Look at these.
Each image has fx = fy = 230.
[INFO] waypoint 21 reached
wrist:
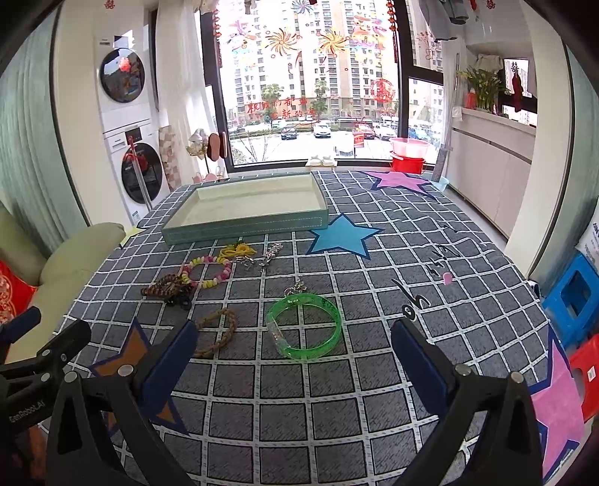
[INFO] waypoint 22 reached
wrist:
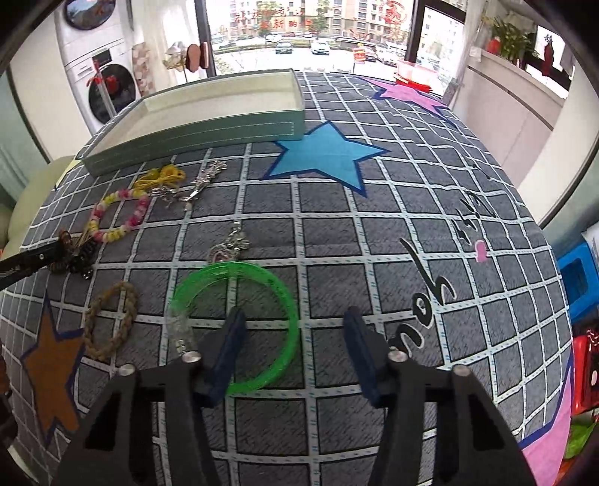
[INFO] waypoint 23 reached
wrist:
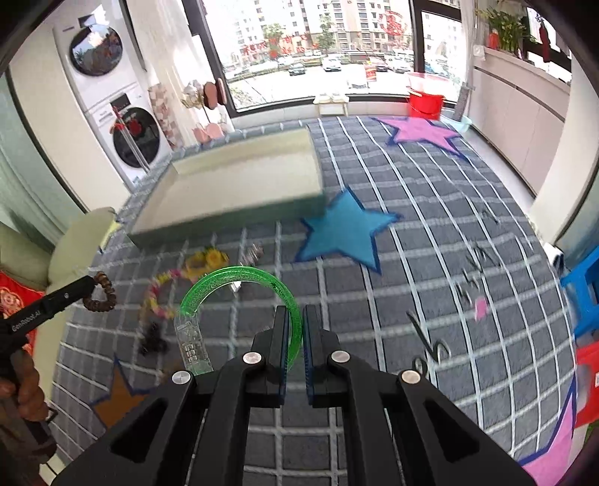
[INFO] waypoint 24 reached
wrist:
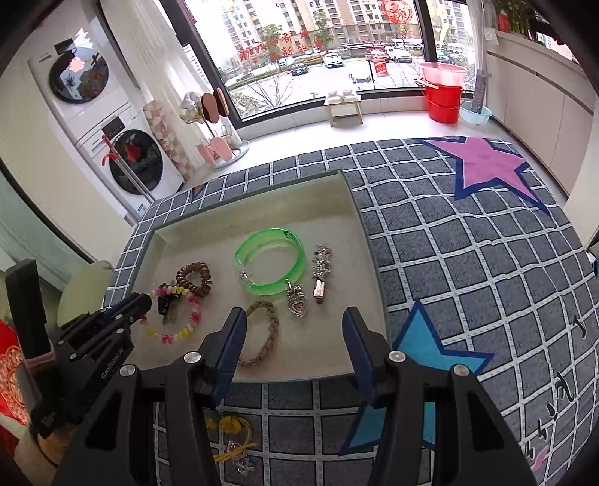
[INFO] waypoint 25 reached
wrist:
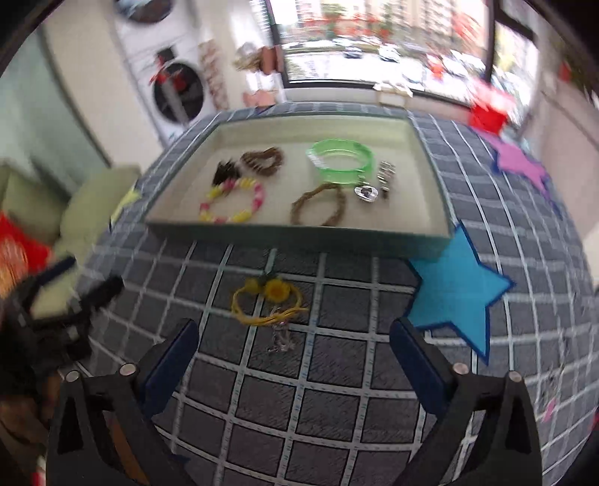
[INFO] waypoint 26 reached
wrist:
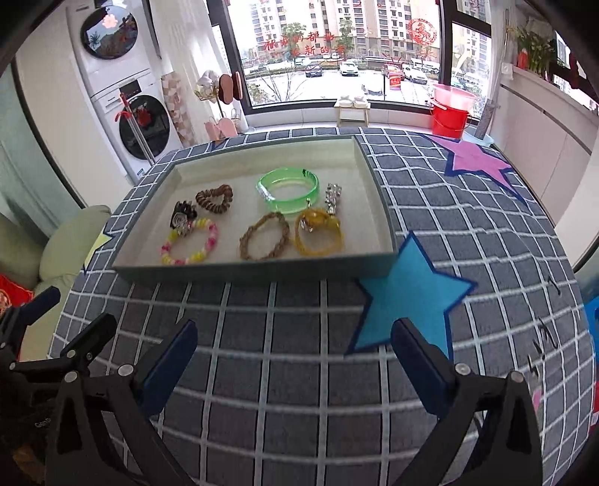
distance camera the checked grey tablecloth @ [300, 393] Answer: 0.5 feet
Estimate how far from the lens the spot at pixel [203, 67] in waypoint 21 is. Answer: 4.8 feet
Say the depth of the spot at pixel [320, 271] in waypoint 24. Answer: 0.7 feet
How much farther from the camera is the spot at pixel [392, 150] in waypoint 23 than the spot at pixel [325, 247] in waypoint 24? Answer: 0.4 feet
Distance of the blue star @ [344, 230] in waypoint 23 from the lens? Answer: 0.8 feet
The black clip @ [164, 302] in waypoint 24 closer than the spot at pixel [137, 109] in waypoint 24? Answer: yes
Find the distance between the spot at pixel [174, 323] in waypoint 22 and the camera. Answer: 0.4 feet
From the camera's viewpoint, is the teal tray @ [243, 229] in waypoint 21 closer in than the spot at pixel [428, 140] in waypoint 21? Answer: yes
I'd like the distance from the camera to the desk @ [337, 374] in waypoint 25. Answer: 0.4 feet
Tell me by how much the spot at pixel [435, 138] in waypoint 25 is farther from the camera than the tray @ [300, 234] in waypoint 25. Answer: 0.3 feet
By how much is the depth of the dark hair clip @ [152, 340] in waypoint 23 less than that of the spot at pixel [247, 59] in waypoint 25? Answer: 3.3 feet
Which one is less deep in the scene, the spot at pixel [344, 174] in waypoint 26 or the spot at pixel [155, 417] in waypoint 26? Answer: the spot at pixel [155, 417] in waypoint 26
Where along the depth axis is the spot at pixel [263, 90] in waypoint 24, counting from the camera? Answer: 5.0 feet
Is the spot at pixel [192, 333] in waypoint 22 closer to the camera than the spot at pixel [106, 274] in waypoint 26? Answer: yes
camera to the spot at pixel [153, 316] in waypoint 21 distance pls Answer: 0.8 feet
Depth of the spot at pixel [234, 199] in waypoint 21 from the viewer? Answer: 1.6 feet
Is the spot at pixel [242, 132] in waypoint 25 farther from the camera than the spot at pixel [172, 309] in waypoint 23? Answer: yes
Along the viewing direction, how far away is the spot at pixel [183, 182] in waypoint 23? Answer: 1.3 feet
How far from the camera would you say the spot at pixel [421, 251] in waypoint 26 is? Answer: 0.6 feet
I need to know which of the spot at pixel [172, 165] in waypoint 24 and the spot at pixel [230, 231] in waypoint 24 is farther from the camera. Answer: the spot at pixel [172, 165] in waypoint 24
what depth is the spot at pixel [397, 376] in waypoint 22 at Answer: 0.2 feet
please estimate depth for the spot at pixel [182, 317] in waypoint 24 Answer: 0.8 feet
